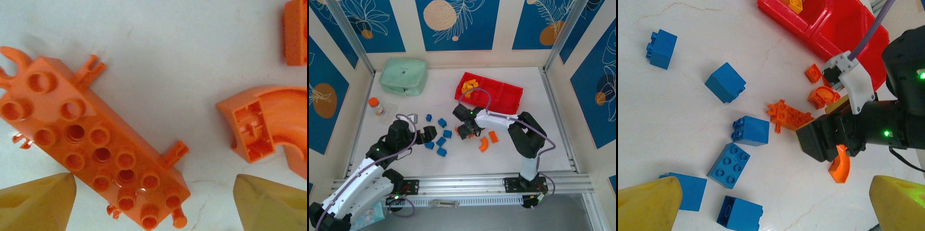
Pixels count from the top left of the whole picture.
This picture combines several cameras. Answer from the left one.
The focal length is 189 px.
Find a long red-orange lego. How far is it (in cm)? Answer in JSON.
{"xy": [96, 154], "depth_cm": 9.1}
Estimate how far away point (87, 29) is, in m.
0.092
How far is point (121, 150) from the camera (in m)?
0.087
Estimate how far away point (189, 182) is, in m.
0.117
